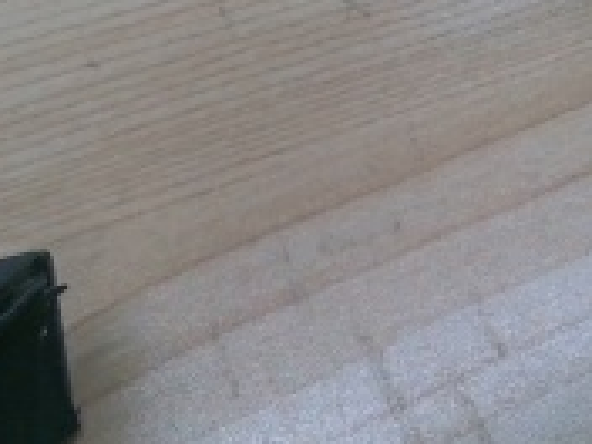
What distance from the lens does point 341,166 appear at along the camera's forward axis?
0.111 meters

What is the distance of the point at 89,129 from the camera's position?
4.60 inches

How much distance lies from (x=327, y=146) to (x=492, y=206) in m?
0.027

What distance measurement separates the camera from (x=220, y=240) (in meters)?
0.107

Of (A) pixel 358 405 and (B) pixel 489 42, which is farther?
(B) pixel 489 42

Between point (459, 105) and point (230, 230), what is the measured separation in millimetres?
41

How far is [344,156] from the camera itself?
0.112 meters

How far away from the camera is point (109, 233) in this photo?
4.26 inches

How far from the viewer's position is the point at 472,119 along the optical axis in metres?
0.114

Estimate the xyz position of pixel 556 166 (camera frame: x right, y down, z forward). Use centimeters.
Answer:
(4.0, -0.8, 10.9)

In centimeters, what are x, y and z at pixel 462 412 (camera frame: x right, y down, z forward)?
(2.2, 2.5, 9.3)

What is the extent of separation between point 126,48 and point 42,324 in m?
0.061

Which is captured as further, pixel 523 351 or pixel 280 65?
pixel 280 65

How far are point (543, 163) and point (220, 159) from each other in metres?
0.049

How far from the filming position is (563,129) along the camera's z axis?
11.2 centimetres

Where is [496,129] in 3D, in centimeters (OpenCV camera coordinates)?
(3.2, -1.4, 11.3)

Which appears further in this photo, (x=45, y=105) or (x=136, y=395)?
(x=45, y=105)

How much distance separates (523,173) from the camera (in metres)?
0.109

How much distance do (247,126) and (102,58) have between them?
1.12 inches

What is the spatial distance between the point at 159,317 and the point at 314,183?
3.0cm

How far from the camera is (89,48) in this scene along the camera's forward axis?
0.409 feet
